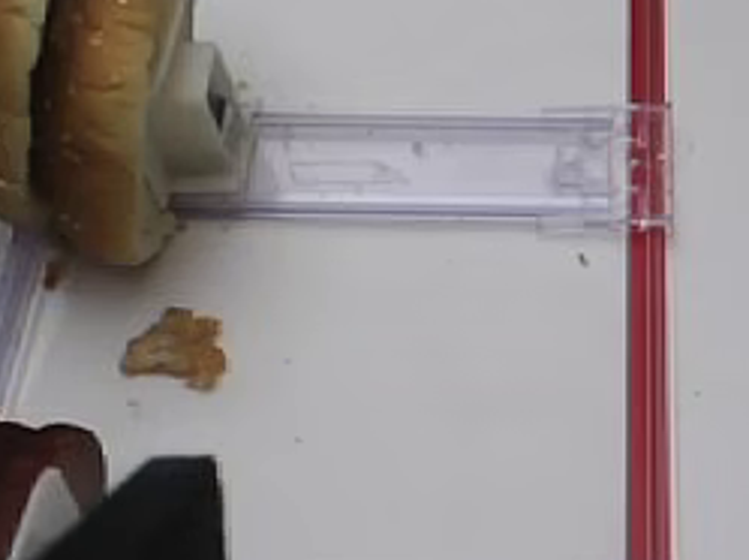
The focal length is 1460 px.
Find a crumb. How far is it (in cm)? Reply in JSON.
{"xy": [181, 347], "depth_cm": 37.1}
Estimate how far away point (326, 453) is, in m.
0.355
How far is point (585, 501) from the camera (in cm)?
34.7
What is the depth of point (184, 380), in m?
0.366
